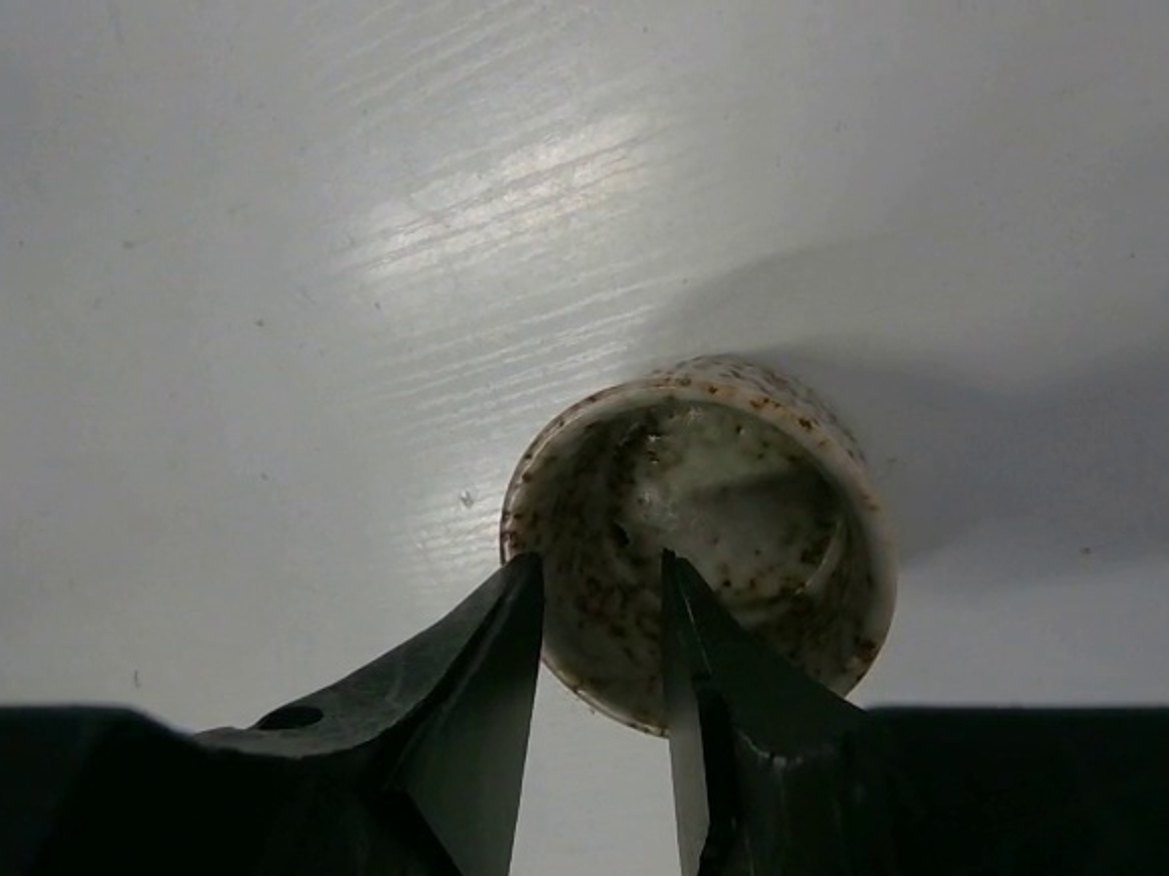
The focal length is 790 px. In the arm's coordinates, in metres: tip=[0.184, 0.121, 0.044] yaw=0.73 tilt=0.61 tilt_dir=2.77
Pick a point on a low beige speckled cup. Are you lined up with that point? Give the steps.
Low beige speckled cup: pixel (712, 458)
Spot straight below the gripper: (639, 525)
Offset right in the image: about 0.015 m
Offset up in the image: about 0.016 m
Image right, in the arm's axes = (cos(yaw), sin(yaw)) = (cos(0.73), sin(0.73)) = (0.745, 0.667)
Image up, in the arm's axes = (-sin(yaw), cos(yaw)) = (-0.667, 0.745)
Move = offset right * image right + offset up * image up = 0.015 * (0.745, 0.667) + 0.016 * (-0.667, 0.745) = (0.001, 0.022) m
Goal = tip + move = (0.184, 0.121) + (0.001, 0.022) = (0.185, 0.143) m
Length of the move = sqrt(0.001^2 + 0.022^2) = 0.022 m
Lined up (within 0.02 m)? 0.022 >= 0.02, so no
